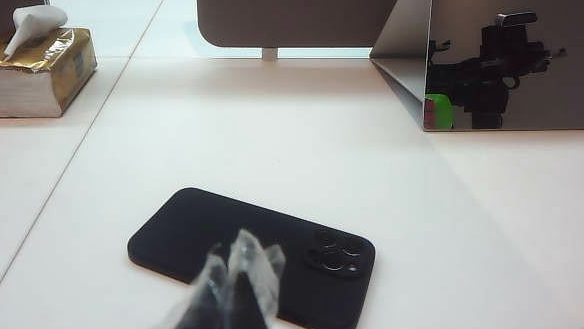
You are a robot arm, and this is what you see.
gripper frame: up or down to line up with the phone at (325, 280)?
Down.
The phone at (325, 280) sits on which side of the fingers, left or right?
Right.
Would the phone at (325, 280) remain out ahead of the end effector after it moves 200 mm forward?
No.
